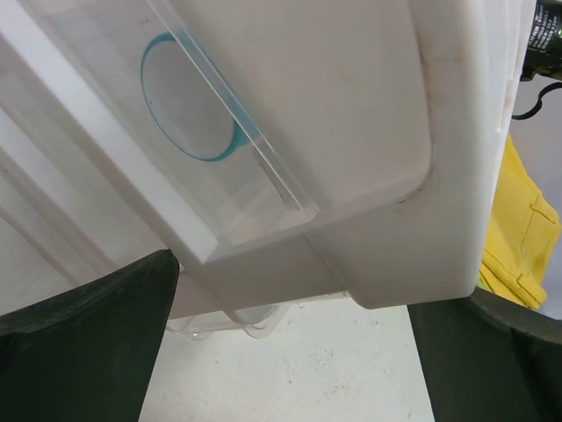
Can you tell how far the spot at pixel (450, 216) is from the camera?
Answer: about 0.079 m
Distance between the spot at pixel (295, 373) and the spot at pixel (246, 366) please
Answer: about 0.052 m
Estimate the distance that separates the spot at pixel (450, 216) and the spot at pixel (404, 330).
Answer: about 0.410 m
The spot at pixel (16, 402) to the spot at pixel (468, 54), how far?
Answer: about 0.099 m
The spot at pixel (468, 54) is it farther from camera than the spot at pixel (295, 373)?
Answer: nope
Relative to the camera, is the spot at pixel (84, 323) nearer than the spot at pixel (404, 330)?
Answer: yep
